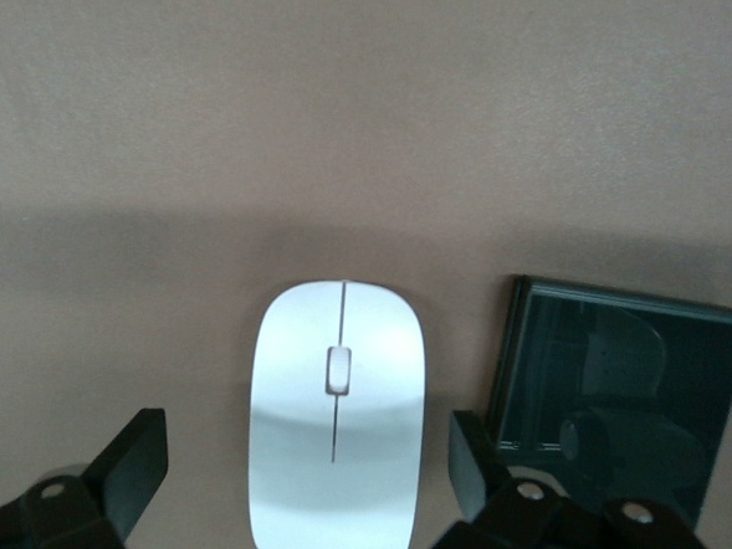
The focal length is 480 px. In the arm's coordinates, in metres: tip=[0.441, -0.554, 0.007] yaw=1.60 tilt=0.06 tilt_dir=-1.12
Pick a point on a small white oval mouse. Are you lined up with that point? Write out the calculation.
Small white oval mouse: at (337, 414)
Going straight down, the gripper lands at: (308, 438)
Error right in the image ~ 0.011 m
Error up in the image ~ 0.013 m
Image right, in the arm's axes = (cos(yaw), sin(yaw)) = (cos(1.60), sin(1.60)) = (-0.029, 1.000)
Image up, in the arm's axes = (-sin(yaw), cos(yaw)) = (-1.000, -0.029)
Move = error right * image right + error up * image up = 0.011 * (-0.029, 1.000) + 0.013 * (-1.000, -0.029) = (-0.013, 0.011) m
Goal = tip + move = (0.441, -0.554) + (-0.013, 0.011) = (0.428, -0.543) m
Distance to move = sqrt((-0.013)**2 + 0.011**2) = 0.017 m
Lined up (within 0.02 m)? 0.017 < 0.02, so yes
